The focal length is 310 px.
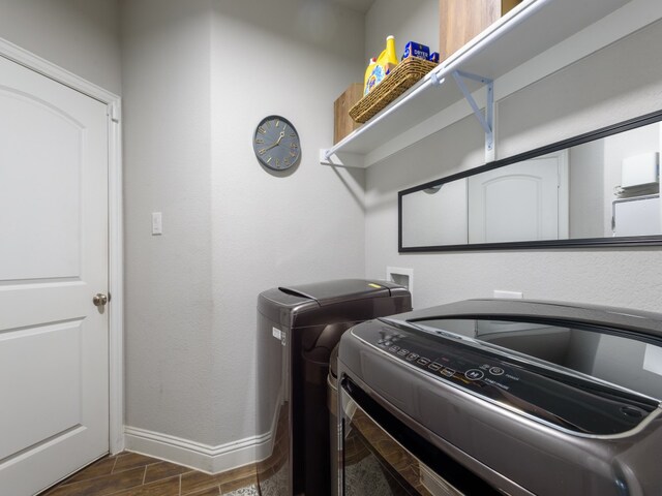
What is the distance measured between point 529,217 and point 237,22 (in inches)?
72.2

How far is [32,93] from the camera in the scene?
1544mm

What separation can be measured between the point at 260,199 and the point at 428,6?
131 cm

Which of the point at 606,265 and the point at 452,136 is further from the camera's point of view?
the point at 452,136

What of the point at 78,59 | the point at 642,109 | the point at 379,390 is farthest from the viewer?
the point at 78,59

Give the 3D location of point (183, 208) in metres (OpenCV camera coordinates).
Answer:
(-0.83, -0.22, 1.77)

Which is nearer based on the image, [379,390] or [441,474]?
[441,474]

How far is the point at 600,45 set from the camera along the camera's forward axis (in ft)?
2.92

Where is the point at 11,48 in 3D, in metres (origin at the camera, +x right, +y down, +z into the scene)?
(-1.49, -0.93, 1.46)

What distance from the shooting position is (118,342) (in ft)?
6.15

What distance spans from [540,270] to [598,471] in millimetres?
920

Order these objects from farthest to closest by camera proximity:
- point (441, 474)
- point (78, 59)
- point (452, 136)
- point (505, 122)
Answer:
point (78, 59), point (452, 136), point (505, 122), point (441, 474)

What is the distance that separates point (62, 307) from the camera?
166cm

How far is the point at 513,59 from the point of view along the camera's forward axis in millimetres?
1072

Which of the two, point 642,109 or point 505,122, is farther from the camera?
point 505,122

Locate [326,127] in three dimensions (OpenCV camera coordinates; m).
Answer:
(-0.03, -0.78, 2.04)

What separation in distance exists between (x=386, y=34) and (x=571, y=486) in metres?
2.23

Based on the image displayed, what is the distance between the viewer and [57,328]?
64.9 inches

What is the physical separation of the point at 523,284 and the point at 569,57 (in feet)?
2.40

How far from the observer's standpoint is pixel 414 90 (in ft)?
4.09

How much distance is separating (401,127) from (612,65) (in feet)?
2.87

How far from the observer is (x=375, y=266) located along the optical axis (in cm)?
201

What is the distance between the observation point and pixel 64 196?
1670 mm
